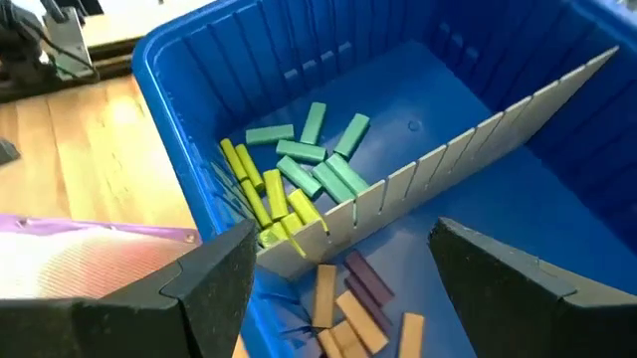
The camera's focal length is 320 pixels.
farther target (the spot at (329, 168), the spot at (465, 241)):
the spot at (329, 168)
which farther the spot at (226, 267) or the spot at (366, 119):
the spot at (366, 119)
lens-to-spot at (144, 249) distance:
37.9 cm
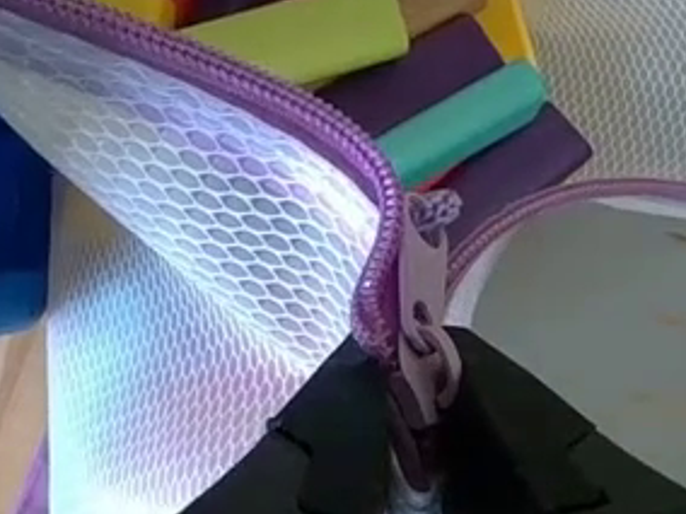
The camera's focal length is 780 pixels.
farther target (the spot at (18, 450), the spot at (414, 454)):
the spot at (18, 450)
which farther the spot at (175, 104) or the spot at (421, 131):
the spot at (421, 131)
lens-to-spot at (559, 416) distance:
7.9 cm
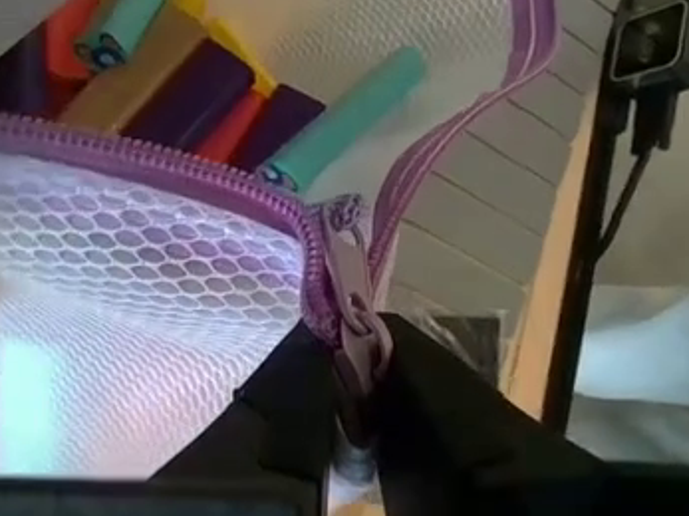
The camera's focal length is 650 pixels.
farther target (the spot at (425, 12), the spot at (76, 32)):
the spot at (425, 12)
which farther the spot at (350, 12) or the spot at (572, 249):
the spot at (572, 249)
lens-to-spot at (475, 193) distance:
37.2 cm
